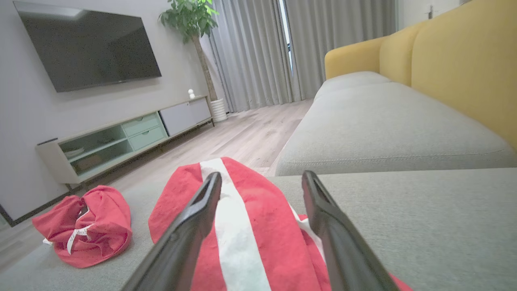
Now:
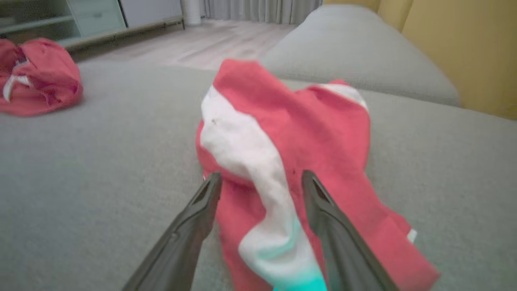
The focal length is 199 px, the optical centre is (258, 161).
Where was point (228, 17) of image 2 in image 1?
[248, 107]
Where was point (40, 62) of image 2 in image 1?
[98, 209]
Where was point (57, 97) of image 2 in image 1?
[110, 245]
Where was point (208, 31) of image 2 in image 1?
[233, 123]
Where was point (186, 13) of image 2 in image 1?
[214, 114]
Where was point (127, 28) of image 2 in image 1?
[169, 137]
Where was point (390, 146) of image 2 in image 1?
[460, 265]
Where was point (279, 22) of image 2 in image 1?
[292, 101]
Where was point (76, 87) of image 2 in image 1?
[127, 234]
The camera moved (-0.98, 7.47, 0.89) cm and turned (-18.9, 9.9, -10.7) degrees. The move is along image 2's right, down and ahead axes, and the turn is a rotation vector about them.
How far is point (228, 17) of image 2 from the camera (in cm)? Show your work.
Match in image 1: (248, 107)
Lens distortion: small
Corrected for the turn = (248, 107) rotated by (18.9, -9.9, 10.7) degrees = (227, 20)
Disparity in y = 20 - 17 = 3 px, too small to triangulate
Estimated depth ≈ 324.6 cm
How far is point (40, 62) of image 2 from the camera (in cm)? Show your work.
Match in image 1: (98, 209)
Lens distortion: too large to triangulate
Estimated depth ≈ 29.3 cm
